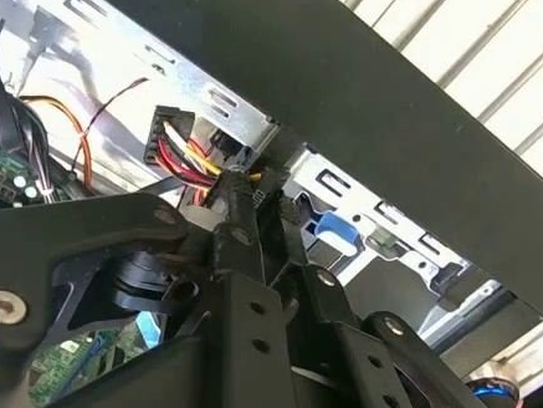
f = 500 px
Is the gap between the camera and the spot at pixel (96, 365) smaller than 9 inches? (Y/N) N
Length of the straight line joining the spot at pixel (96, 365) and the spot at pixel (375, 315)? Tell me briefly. It's about 11.9 inches.
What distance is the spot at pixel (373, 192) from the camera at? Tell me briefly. Roughly 6.5 inches.
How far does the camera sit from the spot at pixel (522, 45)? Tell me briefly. Close to 13.1 inches.
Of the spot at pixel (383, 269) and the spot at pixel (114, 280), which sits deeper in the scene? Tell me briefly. The spot at pixel (383, 269) is the more distant one.
